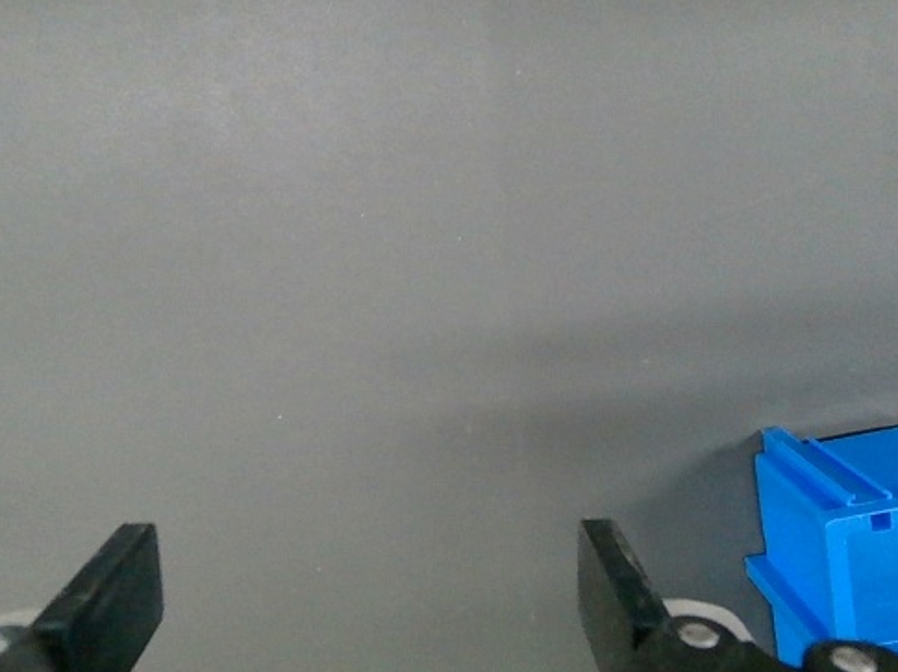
Q1. Left or right of the gripper: the blue bin at [882, 521]?
A1. For the blue bin at [882, 521], it's right.

Q2. Distance the end effector must still advance to draw level with the blue bin at [882, 521]? Roughly is fine.
A2. About 285 mm, forward only.

